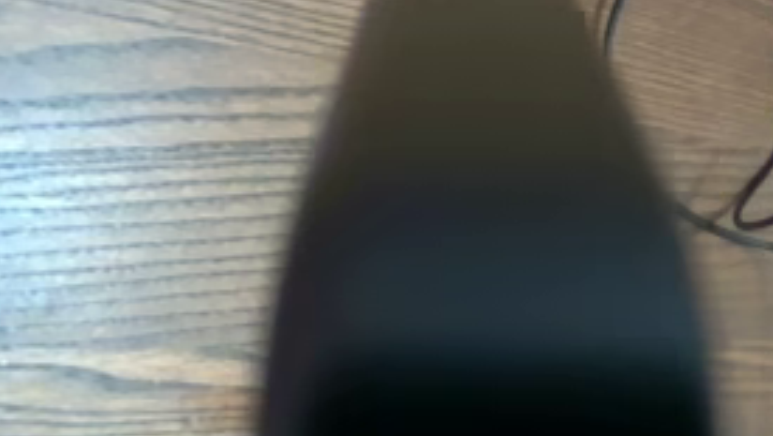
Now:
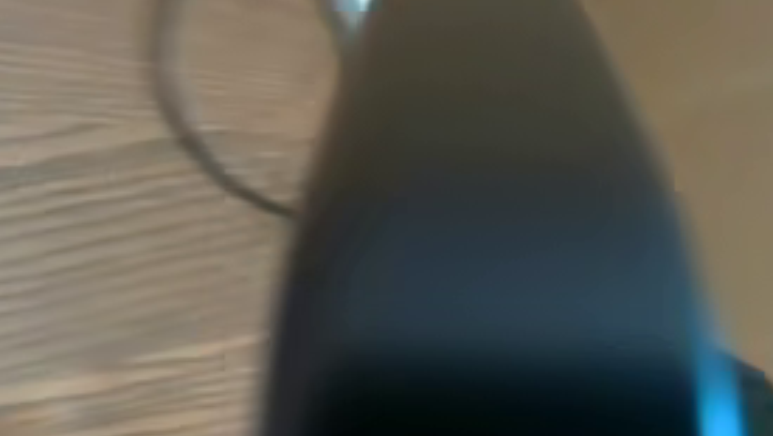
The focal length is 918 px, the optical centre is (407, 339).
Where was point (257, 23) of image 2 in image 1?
[706, 17]
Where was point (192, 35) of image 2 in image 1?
[639, 23]
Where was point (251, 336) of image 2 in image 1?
hidden
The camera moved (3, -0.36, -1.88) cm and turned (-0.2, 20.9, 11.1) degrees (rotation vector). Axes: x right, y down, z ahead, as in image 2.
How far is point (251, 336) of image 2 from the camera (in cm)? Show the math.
Match in image 1: hidden, so can't triangulate
Depth by eye ≈ 53.2 cm
